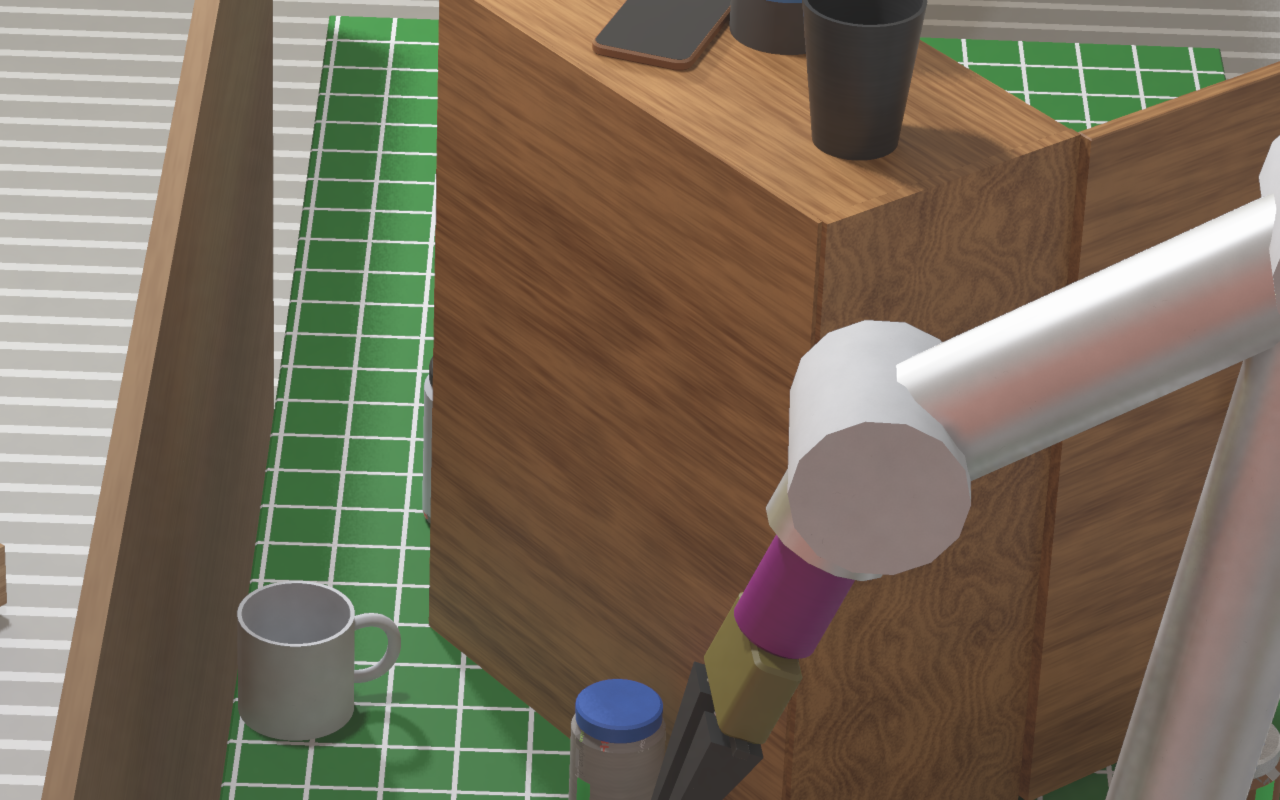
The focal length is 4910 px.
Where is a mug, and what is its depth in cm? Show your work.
Pixel: (302, 659)
Opposite edges: (319, 583), (319, 737)
Apparent span = 737 - 583 = 154 px
Physical span ~ 11.6 cm
Depth = focal length * physical span / apparent span = 4910 * 11.6 / 154 = 369.8 cm
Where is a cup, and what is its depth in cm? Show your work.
Pixel: (860, 72)
Opposite edges: (808, 80), (910, 80)
Apparent span = 910 - 808 = 102 px
Physical span ~ 6.7 cm
Depth = focal length * physical span / apparent span = 4910 * 6.7 / 102 = 322.5 cm
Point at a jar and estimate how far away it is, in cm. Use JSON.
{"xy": [616, 742], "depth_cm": 342.9}
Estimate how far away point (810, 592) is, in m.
2.95
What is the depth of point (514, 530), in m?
3.60
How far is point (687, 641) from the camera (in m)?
3.45
